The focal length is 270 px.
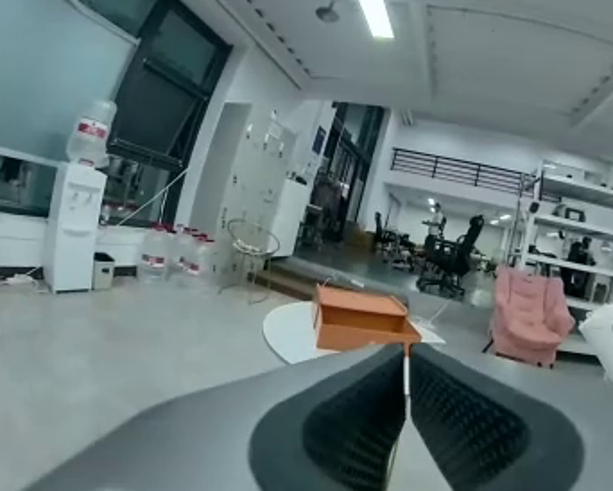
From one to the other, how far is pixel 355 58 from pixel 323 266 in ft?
9.25

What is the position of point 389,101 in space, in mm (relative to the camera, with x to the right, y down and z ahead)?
(1014, -1939, 3201)

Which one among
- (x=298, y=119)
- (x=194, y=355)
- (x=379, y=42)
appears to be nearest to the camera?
(x=194, y=355)

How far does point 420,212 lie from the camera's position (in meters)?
5.25

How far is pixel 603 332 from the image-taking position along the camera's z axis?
13.0cm

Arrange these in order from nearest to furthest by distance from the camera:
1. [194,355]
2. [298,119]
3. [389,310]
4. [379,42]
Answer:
[389,310], [194,355], [379,42], [298,119]

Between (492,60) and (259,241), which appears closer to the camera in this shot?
(492,60)

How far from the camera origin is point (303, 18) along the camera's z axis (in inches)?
95.74

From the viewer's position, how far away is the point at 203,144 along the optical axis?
9.731 feet

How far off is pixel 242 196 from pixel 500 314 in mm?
2715

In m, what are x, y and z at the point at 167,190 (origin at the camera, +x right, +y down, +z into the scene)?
(-1.537, -0.555, 3.006)

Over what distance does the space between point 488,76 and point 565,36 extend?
104.9cm

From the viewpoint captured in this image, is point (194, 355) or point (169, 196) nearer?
point (194, 355)

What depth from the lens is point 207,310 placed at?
232.3 centimetres

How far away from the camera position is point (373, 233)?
5.61 metres

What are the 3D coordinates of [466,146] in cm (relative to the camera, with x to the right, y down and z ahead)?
(310.2, -200.5, 450.2)

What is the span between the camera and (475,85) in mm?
2429

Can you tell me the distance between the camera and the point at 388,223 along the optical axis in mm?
5575

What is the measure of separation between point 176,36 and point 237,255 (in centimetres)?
241.8

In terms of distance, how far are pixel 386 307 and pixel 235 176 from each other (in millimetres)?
2412

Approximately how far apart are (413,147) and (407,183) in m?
0.77

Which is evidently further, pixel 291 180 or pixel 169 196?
pixel 291 180

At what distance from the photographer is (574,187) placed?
1.79 metres
